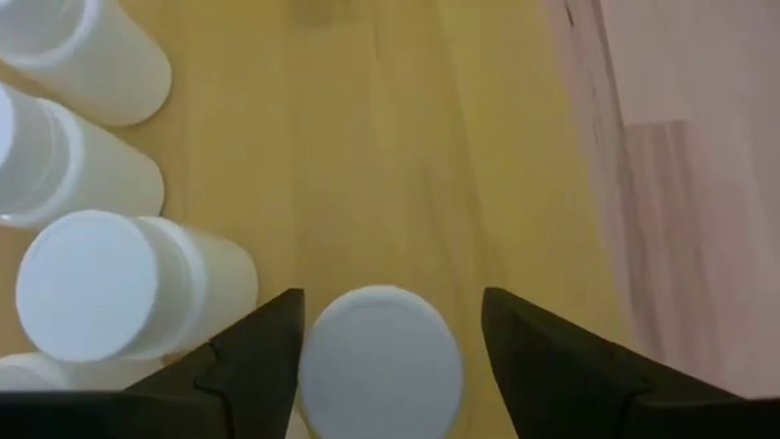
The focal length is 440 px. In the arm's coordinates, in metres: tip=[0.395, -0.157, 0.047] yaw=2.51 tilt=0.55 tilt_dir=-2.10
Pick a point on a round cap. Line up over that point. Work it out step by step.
Round cap: pixel (380, 370)
Where the gripper would land: (398, 303)
Error right in the image: about -0.004 m
Error up in the image: about -0.014 m
Image right, in the arm's axes = (cos(yaw), sin(yaw)) = (cos(2.51), sin(2.51)) = (-0.807, 0.590)
Image up, in the arm's axes = (-sin(yaw), cos(yaw)) = (-0.590, -0.807)
Move = error right * image right + error up * image up = -0.004 * (-0.807, 0.590) + (-0.014) * (-0.590, -0.807) = (0.011, 0.009) m
Target = tip + move = (0.395, -0.157) + (0.011, 0.009) = (0.406, -0.148) m
Distance to move = sqrt(0.011^2 + 0.009^2) = 0.014 m
Lined up to begin with (within 0.02 m)? 0.014 < 0.02, so yes
